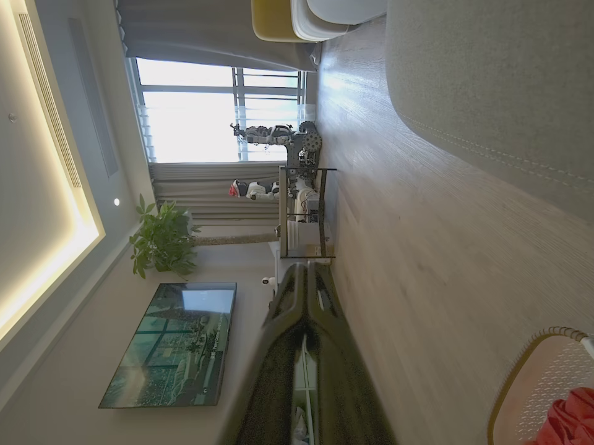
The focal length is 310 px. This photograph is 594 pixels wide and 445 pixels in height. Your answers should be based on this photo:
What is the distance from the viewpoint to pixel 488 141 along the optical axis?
260 millimetres

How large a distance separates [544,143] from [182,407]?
2221mm

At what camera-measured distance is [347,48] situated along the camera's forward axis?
1.885m

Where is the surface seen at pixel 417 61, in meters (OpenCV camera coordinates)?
(0.140, -0.187, 0.349)

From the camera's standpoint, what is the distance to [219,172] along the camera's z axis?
3.769m

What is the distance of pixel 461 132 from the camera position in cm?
29.3

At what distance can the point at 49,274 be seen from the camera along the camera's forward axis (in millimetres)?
2827

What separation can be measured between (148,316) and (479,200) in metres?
2.556

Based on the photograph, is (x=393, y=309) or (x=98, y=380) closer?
(x=393, y=309)

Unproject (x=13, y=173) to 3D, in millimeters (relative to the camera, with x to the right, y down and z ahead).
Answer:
(-2367, -412, 2541)

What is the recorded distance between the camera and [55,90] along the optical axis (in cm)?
279.0

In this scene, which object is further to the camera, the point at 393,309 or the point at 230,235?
the point at 230,235

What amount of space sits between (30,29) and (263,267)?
2877 mm

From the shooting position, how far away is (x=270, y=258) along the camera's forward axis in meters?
3.188

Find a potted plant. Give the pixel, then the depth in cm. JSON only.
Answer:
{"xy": [163, 241], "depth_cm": 309.0}

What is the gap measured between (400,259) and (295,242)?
55.65 inches

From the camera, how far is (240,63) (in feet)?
10.400

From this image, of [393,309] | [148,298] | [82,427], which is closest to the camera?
[393,309]

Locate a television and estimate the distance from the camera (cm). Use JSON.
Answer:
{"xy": [175, 347], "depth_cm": 223.0}

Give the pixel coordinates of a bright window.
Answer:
(205,117)
